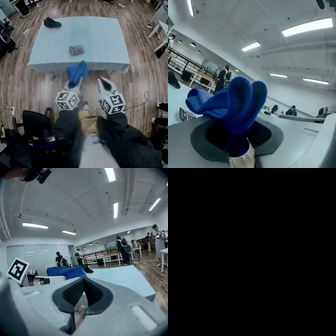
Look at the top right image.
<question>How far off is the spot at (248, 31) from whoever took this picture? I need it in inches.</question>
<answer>104.2 inches.</answer>
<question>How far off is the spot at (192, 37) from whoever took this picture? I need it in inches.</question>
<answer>83.3 inches.</answer>
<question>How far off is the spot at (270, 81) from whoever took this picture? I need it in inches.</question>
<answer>237.0 inches.</answer>
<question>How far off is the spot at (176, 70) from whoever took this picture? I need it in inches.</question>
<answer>84.2 inches.</answer>
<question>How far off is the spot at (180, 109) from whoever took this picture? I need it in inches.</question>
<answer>11.5 inches.</answer>
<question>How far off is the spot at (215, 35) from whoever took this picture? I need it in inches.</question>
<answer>111.4 inches.</answer>
